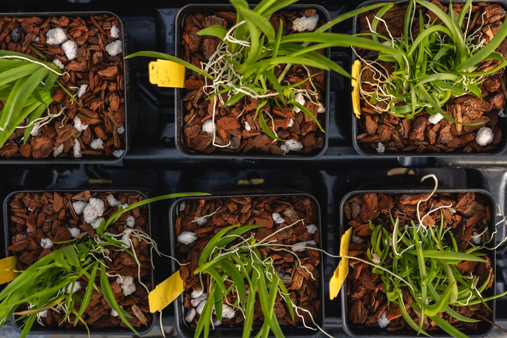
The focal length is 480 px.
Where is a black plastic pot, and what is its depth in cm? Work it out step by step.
Location: (182, 91)
Edge pixels: (176, 15), (299, 158)
Apparent size = sqrt((299 - 176)^2 + (158 - 15)^2) = 189 px
Real size ≈ 9.7 cm
Distance from the camera = focal length * real size / apparent size = 480 * 9.7 / 189 = 24.6 cm
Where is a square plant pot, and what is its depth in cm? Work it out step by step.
Location: (244, 111)
Edge pixels: (175, 33), (312, 158)
Apparent size = sqrt((312 - 175)^2 + (158 - 33)^2) = 185 px
Real size ≈ 9.6 cm
Distance from the camera = focal length * real size / apparent size = 480 * 9.6 / 185 = 24.9 cm
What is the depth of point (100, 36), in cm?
25.3
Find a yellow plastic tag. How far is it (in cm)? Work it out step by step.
Location: (340, 266)
Edge pixels: (333, 299), (351, 227)
Apparent size = sqrt((351 - 333)^2 + (299 - 227)^2) = 74 px
Real size ≈ 3.7 cm
Distance from the camera = focal length * real size / apparent size = 480 * 3.7 / 74 = 24.0 cm
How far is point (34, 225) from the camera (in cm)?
26.5
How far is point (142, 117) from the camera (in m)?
0.281
